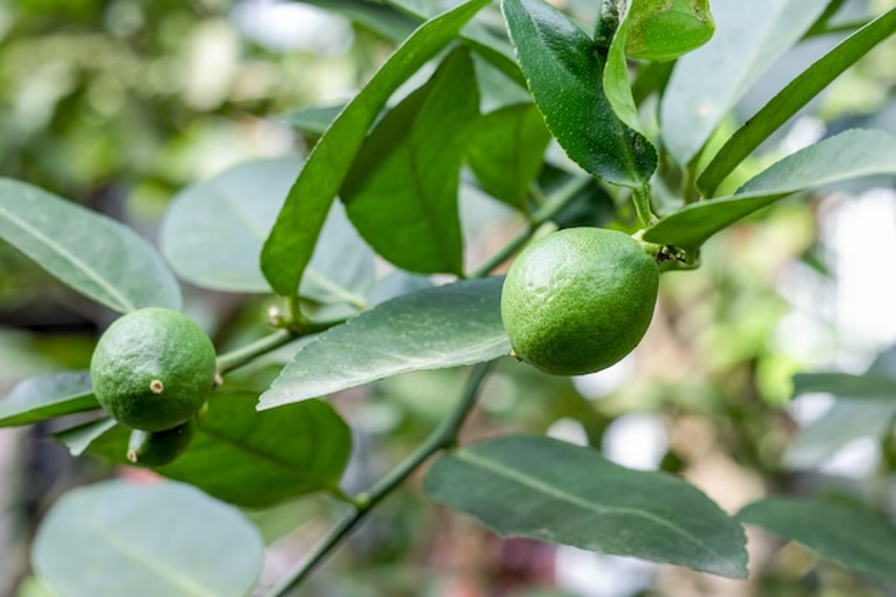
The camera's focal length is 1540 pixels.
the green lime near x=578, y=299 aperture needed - 38 mm.
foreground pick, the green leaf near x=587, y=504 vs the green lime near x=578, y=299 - The green lime.
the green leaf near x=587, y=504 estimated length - 95 mm.
